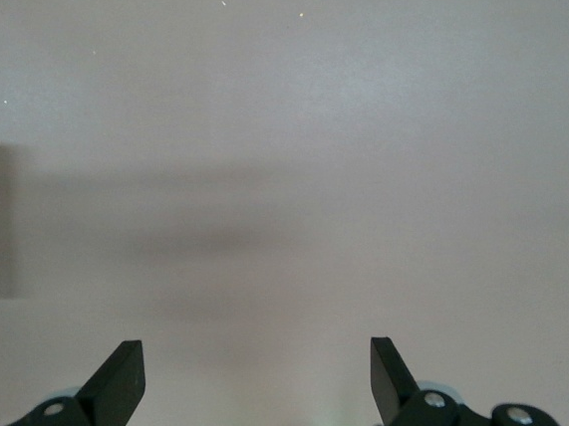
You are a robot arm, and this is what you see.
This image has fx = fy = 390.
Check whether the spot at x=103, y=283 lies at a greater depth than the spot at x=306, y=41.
yes

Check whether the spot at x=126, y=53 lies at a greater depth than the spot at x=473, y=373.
no

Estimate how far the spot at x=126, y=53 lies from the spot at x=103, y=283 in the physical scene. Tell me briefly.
Straight line: 36.1 cm.

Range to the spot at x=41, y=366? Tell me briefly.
About 66.7 cm from the camera.

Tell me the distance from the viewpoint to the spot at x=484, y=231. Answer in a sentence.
The spot at x=484, y=231 sits about 59.3 cm away.

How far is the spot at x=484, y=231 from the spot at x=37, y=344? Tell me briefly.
Close to 76.1 cm.

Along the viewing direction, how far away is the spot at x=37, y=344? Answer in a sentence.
It's roughly 65.8 cm from the lens.

